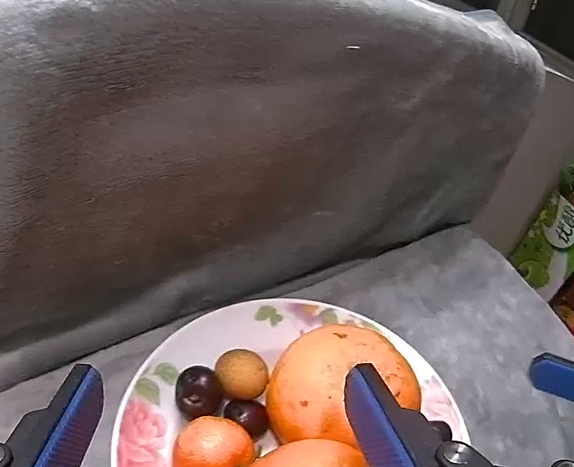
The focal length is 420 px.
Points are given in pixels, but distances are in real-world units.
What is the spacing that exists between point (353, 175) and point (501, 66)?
15.8 centimetres

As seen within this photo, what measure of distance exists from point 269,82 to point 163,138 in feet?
0.17

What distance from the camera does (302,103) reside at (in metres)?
0.19

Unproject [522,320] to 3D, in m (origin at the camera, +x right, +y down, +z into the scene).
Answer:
(0.207, 0.070, 0.316)

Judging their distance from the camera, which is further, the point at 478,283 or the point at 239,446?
the point at 478,283

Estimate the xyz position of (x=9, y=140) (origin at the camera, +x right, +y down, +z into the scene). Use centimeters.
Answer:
(-8.8, -3.2, 11.0)

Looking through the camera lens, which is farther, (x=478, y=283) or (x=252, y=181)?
(x=478, y=283)

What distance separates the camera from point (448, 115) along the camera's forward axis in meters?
0.27

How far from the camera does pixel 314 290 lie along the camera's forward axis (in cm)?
28.8

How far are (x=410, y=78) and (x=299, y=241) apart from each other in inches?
4.80

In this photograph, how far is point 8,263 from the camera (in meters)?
0.14

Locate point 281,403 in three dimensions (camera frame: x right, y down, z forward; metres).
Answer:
(-0.001, 0.074, 0.172)

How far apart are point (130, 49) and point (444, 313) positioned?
0.28 metres

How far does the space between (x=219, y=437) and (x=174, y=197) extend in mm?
105

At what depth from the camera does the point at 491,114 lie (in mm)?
302

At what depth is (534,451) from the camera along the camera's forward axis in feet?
0.73

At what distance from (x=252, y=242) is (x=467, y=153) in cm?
19.8

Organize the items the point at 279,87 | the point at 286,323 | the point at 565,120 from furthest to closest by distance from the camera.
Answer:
the point at 565,120 → the point at 286,323 → the point at 279,87

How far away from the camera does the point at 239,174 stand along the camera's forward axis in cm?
19.5

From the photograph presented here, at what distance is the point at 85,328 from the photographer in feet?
0.67

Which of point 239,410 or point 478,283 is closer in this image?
point 239,410

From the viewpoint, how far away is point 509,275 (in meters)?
0.36

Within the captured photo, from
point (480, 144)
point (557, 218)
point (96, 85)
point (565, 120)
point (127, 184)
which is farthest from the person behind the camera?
point (557, 218)
